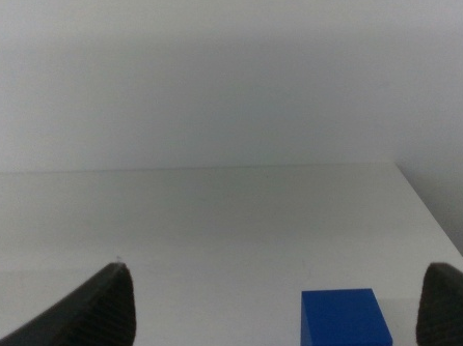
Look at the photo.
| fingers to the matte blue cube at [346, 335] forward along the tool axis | 0.147 meters. |
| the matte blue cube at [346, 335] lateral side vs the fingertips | Right. |
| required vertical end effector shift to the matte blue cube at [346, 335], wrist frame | Down 0.127 meters. |
